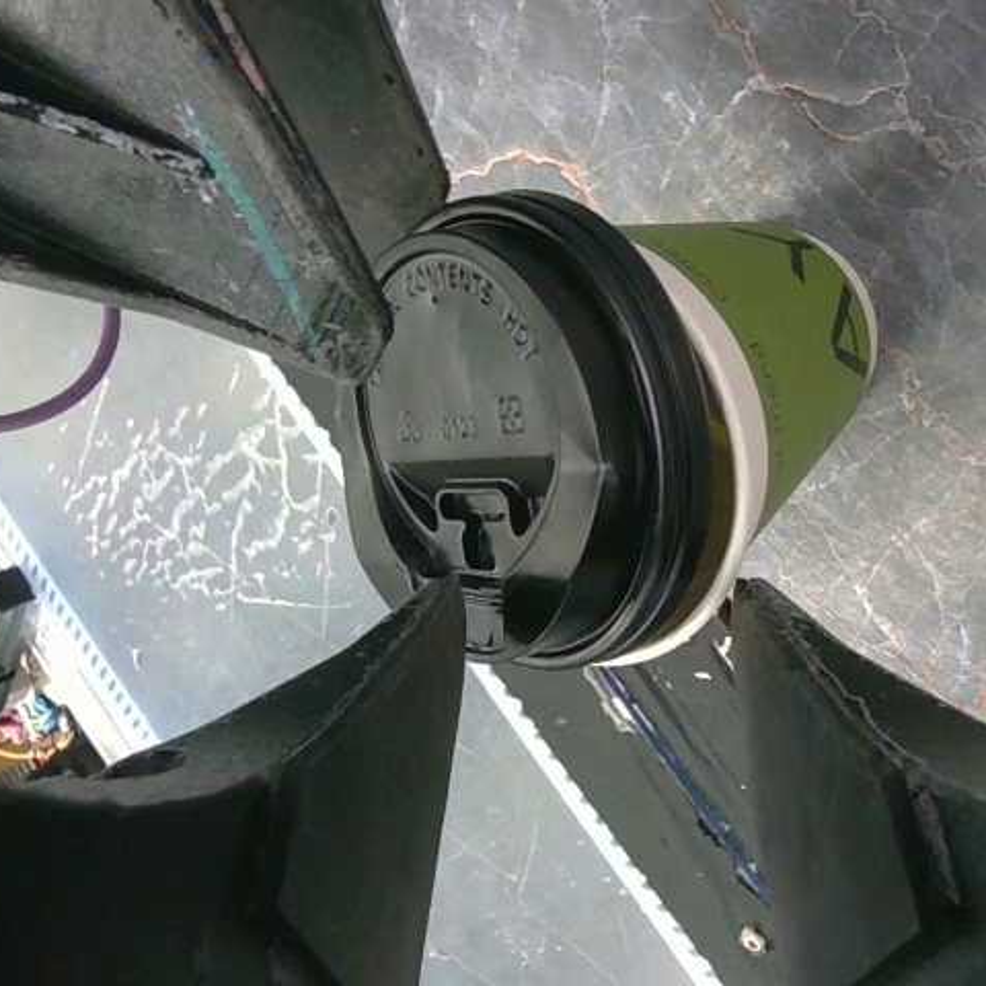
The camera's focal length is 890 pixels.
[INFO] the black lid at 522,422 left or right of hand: Left.
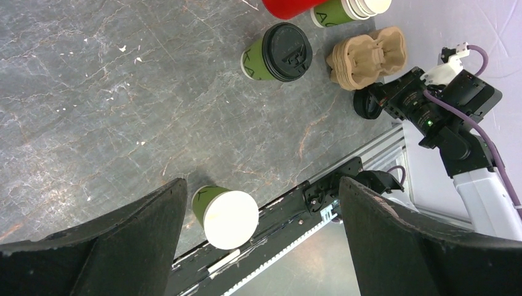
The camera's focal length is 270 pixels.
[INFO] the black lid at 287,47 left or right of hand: Right.
